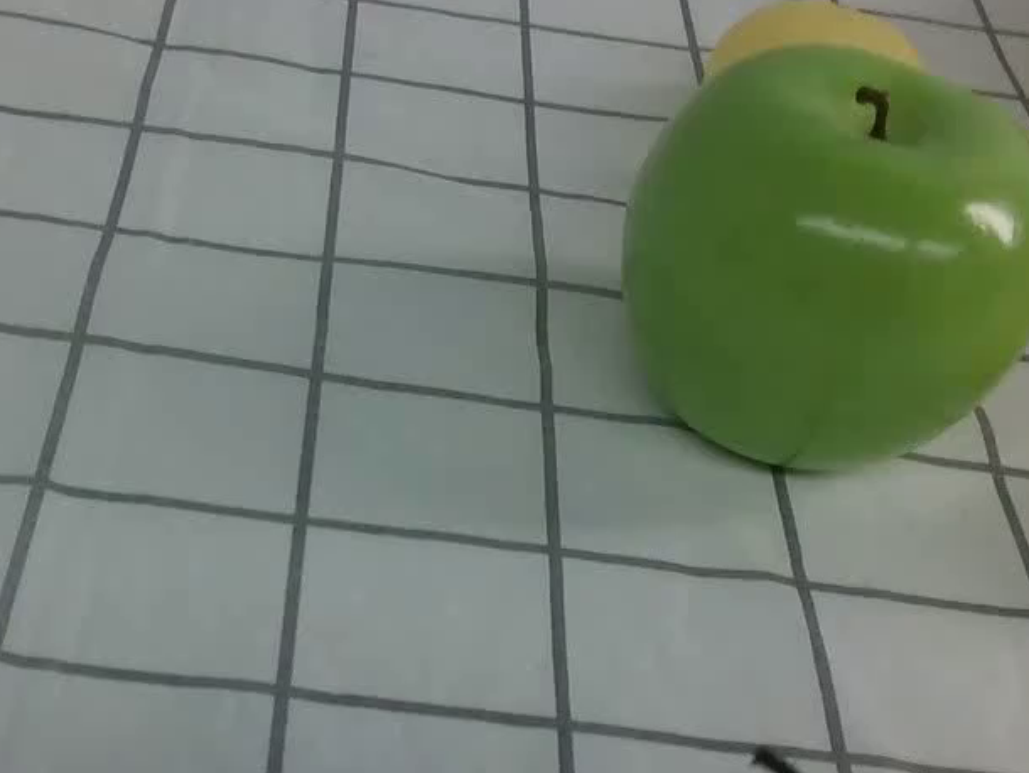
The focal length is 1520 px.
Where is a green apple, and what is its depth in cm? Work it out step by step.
Position in the image: (842, 210)
Opposite edges: (759, 460), (905, 64)
Span in the image = √((905 − 759)² + (460 − 64)²) = 422 px
Actual span ≈ 8.0 cm
Depth = focal length × actual span / span in the image = 1520 × 8.0 / 422 = 28.8 cm
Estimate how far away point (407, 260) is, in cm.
34.3
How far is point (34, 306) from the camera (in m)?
0.31
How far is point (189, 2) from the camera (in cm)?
40.4
